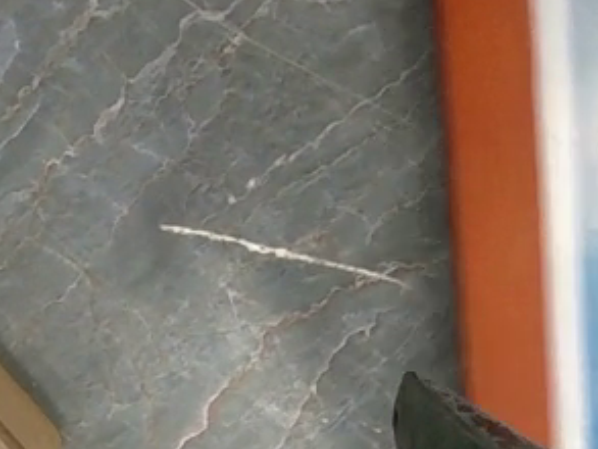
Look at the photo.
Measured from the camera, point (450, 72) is 8.7 inches away.
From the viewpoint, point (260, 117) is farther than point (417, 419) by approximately 3.8 inches.
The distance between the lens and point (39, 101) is 9.5 inches.
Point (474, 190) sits 8.9 inches from the camera.
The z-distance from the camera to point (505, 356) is 9.1 inches.
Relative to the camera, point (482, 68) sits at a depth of 8.8 inches.
